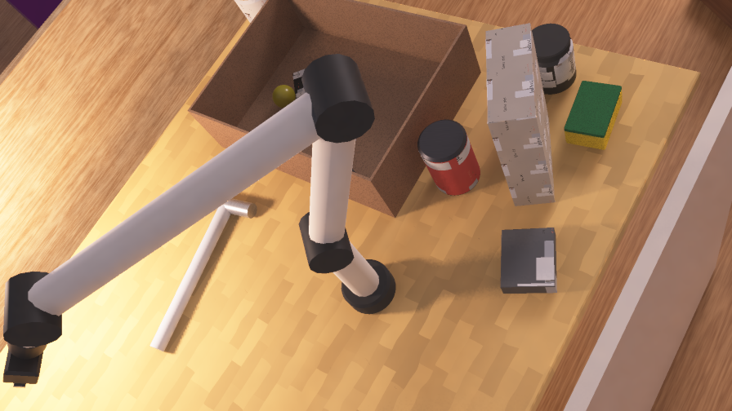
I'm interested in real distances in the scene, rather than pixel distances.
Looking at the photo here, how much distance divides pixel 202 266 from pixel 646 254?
708 mm

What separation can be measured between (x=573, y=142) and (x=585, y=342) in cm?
73.2

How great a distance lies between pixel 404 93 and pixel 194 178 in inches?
22.80

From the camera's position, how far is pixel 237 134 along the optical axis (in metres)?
1.144

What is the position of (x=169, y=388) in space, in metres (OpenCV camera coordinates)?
(-0.312, 0.292, 1.072)

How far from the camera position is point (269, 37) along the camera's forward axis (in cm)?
127.6

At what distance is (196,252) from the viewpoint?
45.30 inches

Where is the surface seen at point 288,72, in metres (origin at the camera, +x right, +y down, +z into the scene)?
(-0.150, -0.259, 1.307)

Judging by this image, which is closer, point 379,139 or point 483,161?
point 483,161

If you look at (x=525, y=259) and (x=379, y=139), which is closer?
(x=525, y=259)

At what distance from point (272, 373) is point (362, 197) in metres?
0.304

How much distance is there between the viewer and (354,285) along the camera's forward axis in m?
0.951

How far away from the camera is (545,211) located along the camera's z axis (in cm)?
99.5

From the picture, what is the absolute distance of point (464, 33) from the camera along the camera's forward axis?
105.9cm

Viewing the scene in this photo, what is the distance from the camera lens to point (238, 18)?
1.520 m

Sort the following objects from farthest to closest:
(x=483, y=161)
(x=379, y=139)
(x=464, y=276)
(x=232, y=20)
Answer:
(x=232, y=20) → (x=379, y=139) → (x=483, y=161) → (x=464, y=276)

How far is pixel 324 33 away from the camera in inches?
52.06
